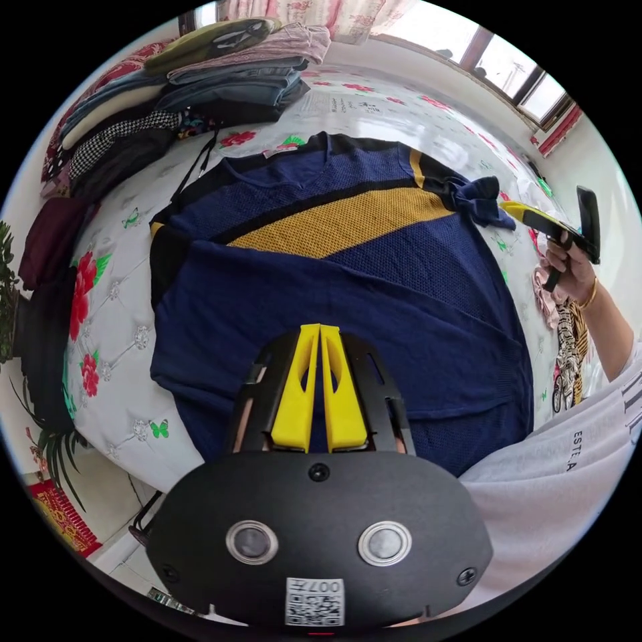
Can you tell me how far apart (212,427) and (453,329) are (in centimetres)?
29.7

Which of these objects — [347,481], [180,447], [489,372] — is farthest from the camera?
[489,372]

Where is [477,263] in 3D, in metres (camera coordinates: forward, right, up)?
(0.223, 0.236, 0.098)

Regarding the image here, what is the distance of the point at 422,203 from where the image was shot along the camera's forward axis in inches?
9.14

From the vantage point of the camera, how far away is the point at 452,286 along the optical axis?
8.31 inches

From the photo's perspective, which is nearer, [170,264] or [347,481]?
[347,481]

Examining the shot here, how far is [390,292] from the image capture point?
199mm

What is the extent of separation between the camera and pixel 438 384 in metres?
0.190

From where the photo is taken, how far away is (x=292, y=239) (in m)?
0.204

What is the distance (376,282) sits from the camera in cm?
19.8

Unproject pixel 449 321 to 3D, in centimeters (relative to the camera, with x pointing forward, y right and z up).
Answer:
(20.1, 15.4, 0.7)

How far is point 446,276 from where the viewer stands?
21.2cm

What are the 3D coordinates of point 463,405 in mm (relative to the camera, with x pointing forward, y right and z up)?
(188, 178, -101)

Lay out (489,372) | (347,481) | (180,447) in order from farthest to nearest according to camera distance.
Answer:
(489,372)
(180,447)
(347,481)

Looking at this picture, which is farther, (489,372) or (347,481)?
(489,372)

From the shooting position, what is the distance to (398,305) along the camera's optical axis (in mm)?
198

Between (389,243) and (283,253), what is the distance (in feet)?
0.424

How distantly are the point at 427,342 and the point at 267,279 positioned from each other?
0.623 ft

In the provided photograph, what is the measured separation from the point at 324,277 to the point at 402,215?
0.154m

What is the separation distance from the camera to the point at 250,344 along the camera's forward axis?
7.07 inches

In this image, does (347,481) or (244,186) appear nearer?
(347,481)

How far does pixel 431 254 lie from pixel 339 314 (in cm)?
15.3

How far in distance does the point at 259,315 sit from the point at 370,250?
0.479ft
